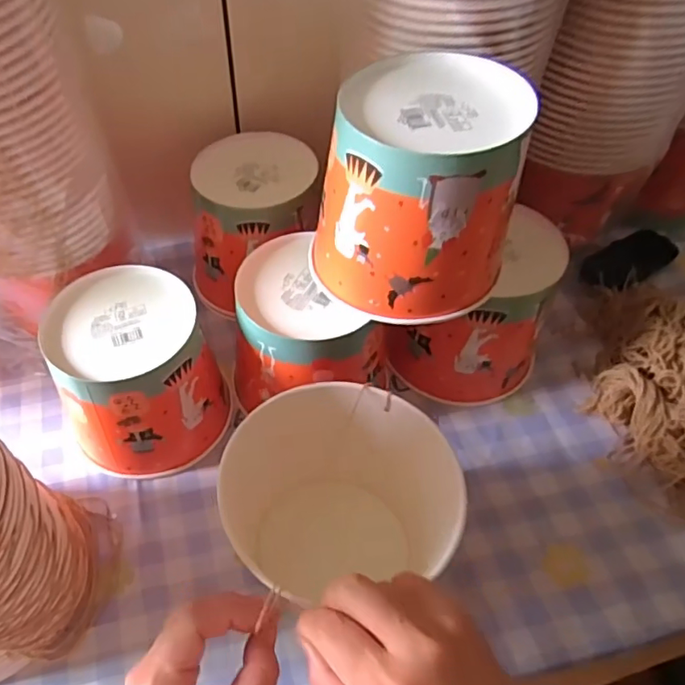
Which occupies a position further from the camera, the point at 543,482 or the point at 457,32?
the point at 543,482

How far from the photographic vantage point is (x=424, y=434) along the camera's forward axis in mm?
389

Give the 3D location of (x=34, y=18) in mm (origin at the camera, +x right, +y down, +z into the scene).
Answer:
(-213, -220, 375)

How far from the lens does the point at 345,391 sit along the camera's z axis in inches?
15.94

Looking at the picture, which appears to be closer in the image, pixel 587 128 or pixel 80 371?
pixel 80 371

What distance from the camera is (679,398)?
53.5 centimetres

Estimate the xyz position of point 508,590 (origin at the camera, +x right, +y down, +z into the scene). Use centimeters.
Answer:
(13.6, 20.8, 44.9)

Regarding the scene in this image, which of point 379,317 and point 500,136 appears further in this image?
point 379,317

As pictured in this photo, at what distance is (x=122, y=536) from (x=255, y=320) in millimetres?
228

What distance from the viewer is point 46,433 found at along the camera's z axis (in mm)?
515

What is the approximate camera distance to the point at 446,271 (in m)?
0.421

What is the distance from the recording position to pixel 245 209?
539 mm

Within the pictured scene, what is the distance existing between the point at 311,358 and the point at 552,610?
0.286 metres

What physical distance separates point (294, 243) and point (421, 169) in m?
0.173

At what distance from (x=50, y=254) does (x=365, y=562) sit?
1.218 ft

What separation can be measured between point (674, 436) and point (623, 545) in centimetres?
11.6

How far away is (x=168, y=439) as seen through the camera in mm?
464

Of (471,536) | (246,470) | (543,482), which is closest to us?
(246,470)

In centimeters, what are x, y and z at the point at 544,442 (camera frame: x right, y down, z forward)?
(19.1, 10.0, 54.4)

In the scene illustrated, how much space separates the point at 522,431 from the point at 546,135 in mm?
280

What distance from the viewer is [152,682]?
0.766 feet

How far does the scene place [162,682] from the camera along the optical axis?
234 mm

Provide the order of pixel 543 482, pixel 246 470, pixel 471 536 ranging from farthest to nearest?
pixel 543 482
pixel 471 536
pixel 246 470
